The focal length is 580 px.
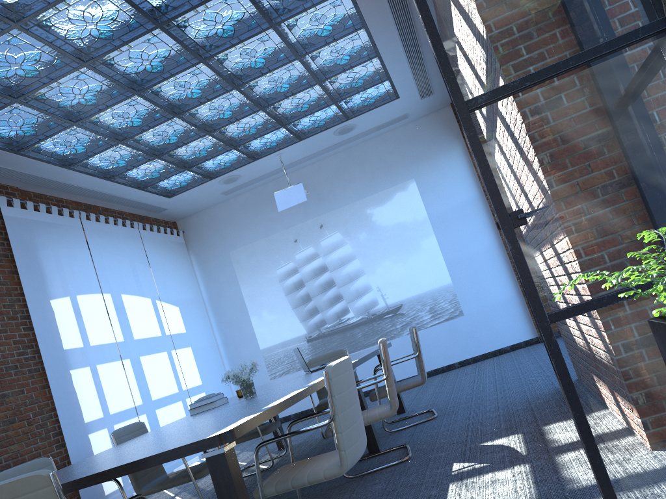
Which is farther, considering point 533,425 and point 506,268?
point 506,268

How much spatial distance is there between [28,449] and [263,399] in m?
3.31

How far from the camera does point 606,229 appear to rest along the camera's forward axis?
2017mm

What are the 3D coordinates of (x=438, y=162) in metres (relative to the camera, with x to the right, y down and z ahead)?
(1.69, -1.77, 9.28)

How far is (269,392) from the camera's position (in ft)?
15.4

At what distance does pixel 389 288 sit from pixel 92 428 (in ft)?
16.0

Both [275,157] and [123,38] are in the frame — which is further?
[275,157]

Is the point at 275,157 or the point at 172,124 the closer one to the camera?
the point at 172,124

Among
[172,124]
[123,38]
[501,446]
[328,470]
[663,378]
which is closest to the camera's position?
[663,378]

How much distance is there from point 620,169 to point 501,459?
2204 millimetres

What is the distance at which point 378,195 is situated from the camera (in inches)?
375

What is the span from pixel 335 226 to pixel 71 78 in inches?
205

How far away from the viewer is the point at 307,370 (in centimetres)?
576

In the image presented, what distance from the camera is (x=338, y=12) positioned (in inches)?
220

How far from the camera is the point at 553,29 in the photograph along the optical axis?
208 centimetres

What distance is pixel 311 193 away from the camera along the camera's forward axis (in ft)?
32.2

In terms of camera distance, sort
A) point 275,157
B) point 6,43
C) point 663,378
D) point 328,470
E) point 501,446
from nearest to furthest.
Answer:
point 663,378 → point 328,470 → point 501,446 → point 6,43 → point 275,157

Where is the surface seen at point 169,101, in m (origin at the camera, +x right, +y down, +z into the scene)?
(-1.75, -1.84, 6.16)

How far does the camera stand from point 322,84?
6975 mm

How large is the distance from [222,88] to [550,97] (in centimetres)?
484

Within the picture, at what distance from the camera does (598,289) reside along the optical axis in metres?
2.02

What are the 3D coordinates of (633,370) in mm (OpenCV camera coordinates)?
(1032, 338, 1982)

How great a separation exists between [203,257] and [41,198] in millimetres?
3361
